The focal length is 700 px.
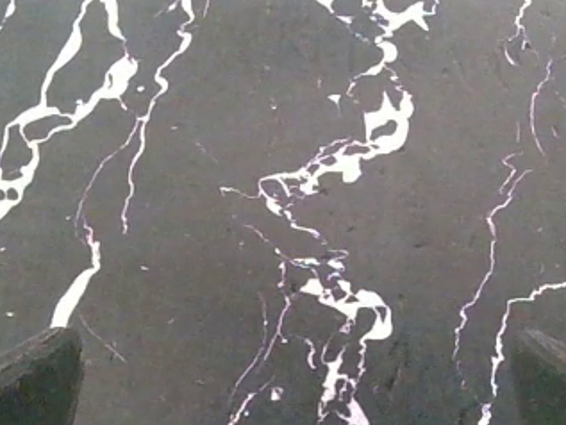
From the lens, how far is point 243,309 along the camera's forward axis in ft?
0.721

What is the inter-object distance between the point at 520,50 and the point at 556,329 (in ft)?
0.354

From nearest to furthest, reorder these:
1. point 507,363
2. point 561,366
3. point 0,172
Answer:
point 561,366, point 507,363, point 0,172

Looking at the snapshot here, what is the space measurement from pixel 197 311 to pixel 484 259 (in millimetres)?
92

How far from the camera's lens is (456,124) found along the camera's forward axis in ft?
0.802

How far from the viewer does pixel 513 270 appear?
0.214m

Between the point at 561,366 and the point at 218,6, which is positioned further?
the point at 218,6

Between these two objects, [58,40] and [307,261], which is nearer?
[307,261]

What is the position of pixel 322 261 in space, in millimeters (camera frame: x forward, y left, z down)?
(225, -13, 16)

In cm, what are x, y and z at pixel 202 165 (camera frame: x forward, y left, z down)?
(25.0, 2.8, -1.6)

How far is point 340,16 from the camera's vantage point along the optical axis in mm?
278

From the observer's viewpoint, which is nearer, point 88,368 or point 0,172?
point 88,368

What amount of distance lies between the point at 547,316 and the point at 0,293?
0.577ft

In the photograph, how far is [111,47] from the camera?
286mm

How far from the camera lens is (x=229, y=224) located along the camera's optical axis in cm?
23.6

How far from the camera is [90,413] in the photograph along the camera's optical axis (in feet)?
0.687

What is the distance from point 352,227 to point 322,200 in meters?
0.015

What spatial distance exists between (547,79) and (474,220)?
6.4 cm

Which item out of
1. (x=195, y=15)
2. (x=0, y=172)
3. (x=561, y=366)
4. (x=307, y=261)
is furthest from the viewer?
(x=195, y=15)

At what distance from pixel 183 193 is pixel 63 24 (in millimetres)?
105

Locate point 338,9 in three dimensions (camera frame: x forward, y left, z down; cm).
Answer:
(28.0, -2.2, -7.9)

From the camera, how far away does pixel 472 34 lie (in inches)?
10.38

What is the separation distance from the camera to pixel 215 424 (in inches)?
7.97
